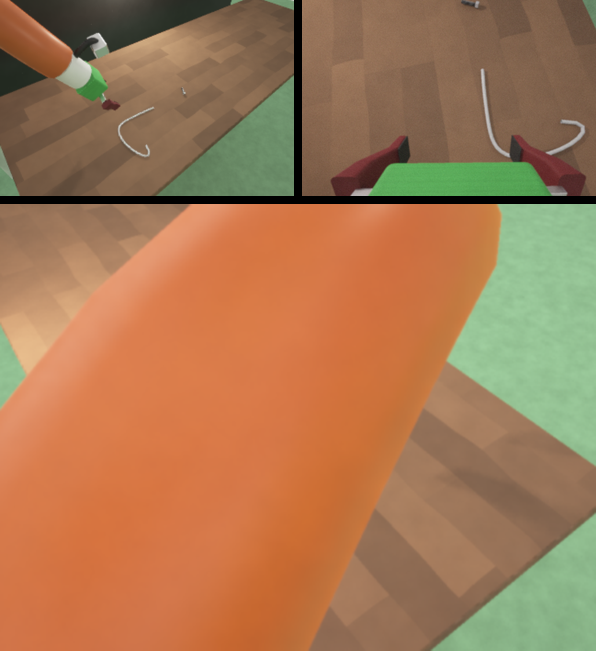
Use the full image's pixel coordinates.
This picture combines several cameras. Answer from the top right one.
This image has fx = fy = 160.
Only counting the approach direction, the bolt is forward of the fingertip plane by 20.6 cm.
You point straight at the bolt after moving 2.1 cm to the right and 15.8 cm up.
